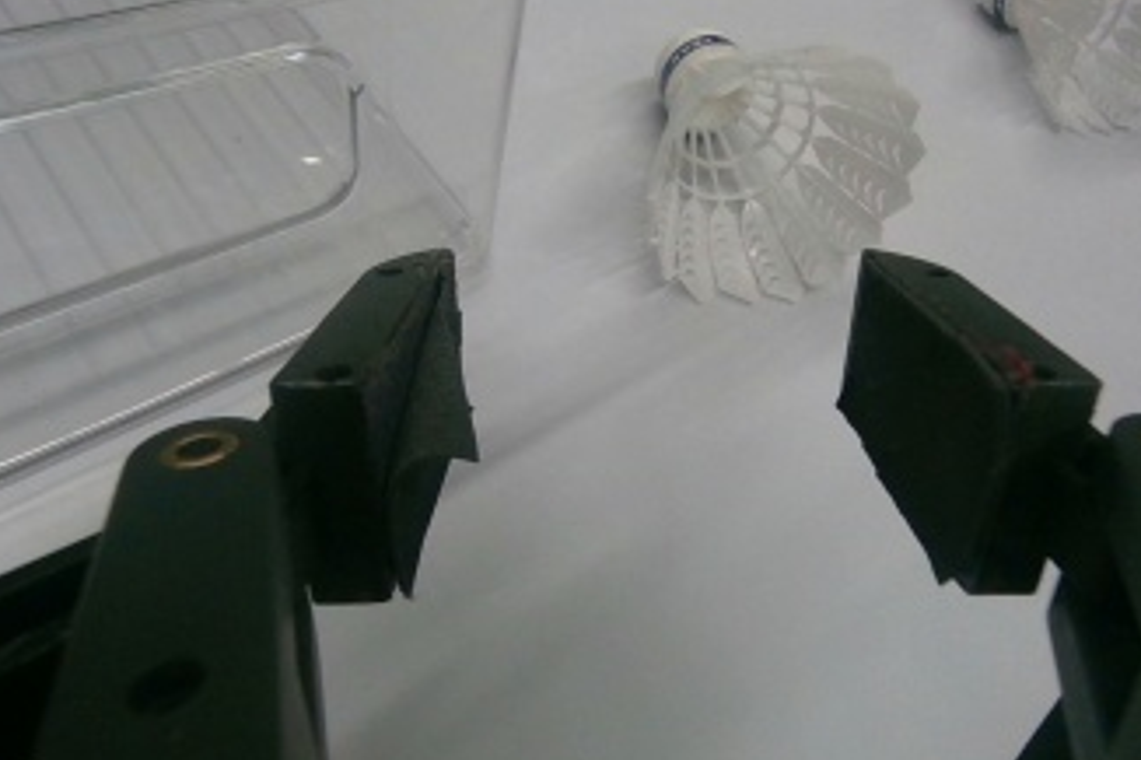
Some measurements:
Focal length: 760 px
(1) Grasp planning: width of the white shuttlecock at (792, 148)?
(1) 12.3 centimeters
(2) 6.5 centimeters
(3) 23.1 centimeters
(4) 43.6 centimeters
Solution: (2) 6.5 centimeters
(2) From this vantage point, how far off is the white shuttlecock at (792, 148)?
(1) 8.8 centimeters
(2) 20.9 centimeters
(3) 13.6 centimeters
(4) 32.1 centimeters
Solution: (2) 20.9 centimeters
